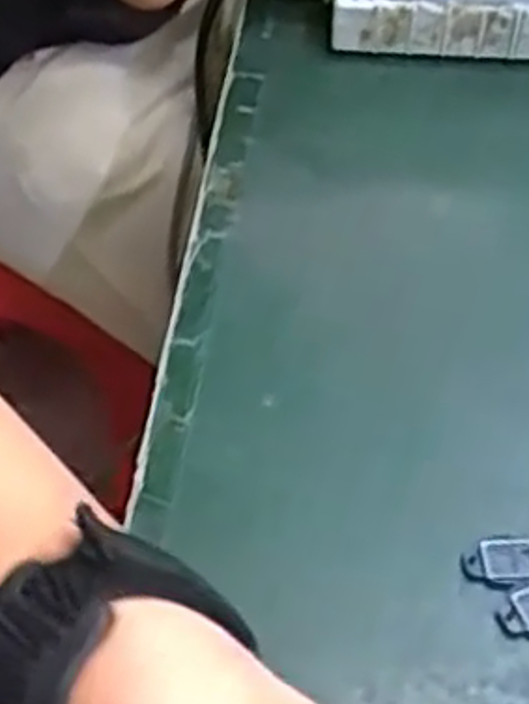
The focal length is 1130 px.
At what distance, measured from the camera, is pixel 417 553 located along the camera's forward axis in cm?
36.4

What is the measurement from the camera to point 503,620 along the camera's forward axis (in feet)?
1.14

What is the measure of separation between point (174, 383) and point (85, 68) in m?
0.40

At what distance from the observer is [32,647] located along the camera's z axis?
0.24m

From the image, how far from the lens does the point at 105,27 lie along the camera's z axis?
722mm

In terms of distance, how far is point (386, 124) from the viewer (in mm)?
511

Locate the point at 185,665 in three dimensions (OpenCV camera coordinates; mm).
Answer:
(-16, 64, 236)

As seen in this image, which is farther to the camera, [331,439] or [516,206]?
[516,206]

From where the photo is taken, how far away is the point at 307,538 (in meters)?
0.37

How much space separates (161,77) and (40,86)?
0.295 ft

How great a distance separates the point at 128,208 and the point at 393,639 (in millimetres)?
459

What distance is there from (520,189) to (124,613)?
0.30m

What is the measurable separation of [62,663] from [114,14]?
0.55m

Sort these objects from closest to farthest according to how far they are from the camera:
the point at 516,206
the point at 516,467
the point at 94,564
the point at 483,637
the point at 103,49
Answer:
the point at 94,564 → the point at 483,637 → the point at 516,467 → the point at 516,206 → the point at 103,49

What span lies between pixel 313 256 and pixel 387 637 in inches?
6.43

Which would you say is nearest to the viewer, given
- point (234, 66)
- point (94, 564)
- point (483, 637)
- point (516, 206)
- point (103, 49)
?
point (94, 564)

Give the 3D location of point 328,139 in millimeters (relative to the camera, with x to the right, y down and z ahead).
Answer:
(28, -95, 502)

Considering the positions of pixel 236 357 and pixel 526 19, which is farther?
pixel 526 19

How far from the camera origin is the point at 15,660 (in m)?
0.24

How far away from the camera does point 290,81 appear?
0.52 m

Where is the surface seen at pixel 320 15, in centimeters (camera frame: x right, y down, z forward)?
(2.7, -16.4, 54.3)

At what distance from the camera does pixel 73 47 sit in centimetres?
74.2
